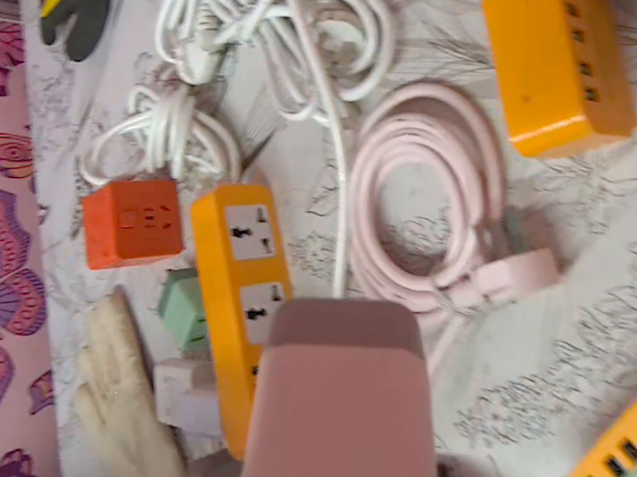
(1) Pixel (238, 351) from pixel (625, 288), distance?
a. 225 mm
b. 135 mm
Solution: a
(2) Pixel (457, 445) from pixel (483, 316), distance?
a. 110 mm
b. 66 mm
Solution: b
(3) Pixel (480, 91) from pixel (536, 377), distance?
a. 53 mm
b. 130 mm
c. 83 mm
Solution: b
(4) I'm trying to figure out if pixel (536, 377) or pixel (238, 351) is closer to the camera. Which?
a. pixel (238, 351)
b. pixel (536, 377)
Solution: b
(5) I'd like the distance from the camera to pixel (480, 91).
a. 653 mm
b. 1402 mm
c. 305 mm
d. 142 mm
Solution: c
